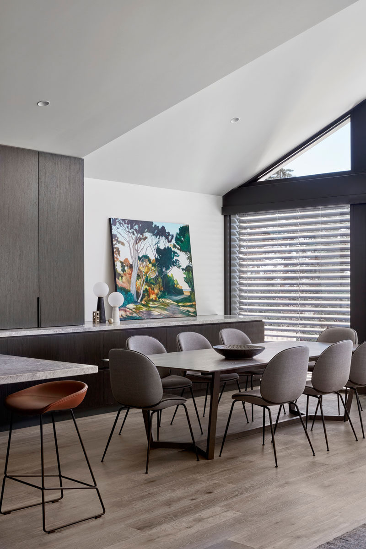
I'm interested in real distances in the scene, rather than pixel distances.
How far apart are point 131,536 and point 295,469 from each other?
1584 millimetres

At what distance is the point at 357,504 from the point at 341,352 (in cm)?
162

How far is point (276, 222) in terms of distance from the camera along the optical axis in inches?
331

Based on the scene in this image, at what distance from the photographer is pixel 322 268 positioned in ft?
25.7

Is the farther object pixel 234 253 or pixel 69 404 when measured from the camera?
pixel 234 253

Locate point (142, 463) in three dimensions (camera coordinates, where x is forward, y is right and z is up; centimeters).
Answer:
(425, -31, -141)

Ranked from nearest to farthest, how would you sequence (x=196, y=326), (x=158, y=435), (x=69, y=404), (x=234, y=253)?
1. (x=69, y=404)
2. (x=158, y=435)
3. (x=196, y=326)
4. (x=234, y=253)

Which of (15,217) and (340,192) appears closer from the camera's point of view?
(15,217)

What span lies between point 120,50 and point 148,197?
11.0 feet

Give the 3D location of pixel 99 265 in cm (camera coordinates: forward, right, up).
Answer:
(698, -102, 11)

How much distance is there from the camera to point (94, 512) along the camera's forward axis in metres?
3.31

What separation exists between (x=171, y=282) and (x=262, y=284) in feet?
5.06

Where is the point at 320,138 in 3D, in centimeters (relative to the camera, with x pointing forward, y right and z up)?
(805, 195, 193)

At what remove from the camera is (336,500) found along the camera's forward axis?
11.3 feet

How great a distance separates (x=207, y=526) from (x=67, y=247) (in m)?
3.67

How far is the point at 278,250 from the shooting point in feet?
27.4

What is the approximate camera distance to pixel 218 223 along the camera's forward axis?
879cm

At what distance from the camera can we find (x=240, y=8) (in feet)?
13.5

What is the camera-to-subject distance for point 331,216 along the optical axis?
25.5 feet

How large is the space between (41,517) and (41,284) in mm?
2951

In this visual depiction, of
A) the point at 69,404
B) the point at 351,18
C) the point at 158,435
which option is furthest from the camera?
the point at 351,18

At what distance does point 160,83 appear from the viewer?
493 centimetres
